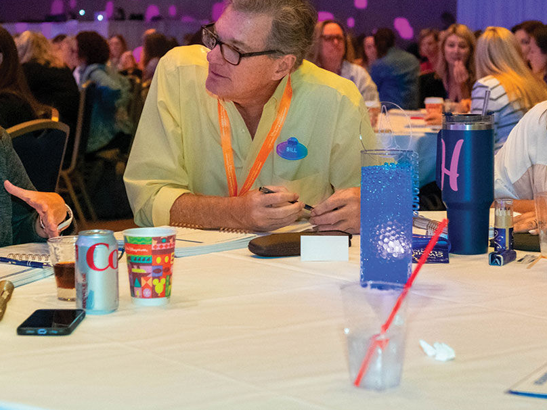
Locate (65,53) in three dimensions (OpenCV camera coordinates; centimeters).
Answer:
(-215, -156, 1068)

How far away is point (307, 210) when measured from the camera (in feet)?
8.57

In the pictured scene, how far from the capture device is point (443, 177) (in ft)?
6.75

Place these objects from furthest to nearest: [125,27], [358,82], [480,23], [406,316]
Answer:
[125,27]
[480,23]
[358,82]
[406,316]

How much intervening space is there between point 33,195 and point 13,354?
977 millimetres

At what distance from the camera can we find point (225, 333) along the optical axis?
150cm

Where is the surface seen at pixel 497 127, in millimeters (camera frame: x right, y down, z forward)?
(1162, -403, 5397)

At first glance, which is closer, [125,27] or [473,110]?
[473,110]

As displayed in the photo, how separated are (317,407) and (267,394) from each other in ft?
0.23

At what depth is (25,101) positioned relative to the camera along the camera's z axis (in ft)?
13.4

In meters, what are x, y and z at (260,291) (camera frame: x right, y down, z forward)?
(-0.02, 0.15, 1.78)

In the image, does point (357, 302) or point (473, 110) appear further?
point (473, 110)

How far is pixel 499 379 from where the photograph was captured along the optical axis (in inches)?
50.4

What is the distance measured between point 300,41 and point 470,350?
4.60 ft

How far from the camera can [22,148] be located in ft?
11.1

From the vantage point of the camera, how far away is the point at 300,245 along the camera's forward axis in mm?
2078

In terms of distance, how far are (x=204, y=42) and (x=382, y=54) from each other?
252 inches

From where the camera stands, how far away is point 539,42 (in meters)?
5.55

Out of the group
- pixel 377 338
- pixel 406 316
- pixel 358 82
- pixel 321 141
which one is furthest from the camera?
pixel 358 82

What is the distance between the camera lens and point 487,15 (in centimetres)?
976

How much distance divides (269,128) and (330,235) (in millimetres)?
705

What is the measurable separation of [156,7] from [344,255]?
12095 mm
